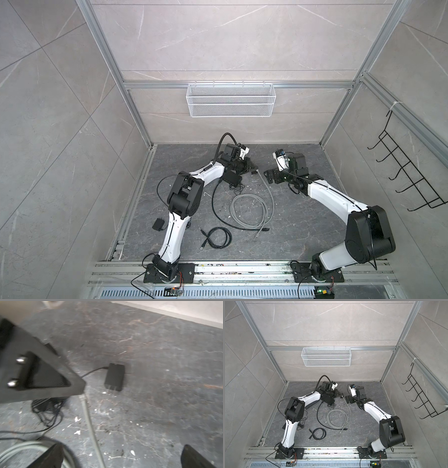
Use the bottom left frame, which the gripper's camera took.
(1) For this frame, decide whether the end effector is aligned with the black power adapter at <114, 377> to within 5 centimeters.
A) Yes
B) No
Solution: A
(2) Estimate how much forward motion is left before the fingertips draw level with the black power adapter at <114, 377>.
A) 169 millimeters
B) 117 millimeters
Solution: A
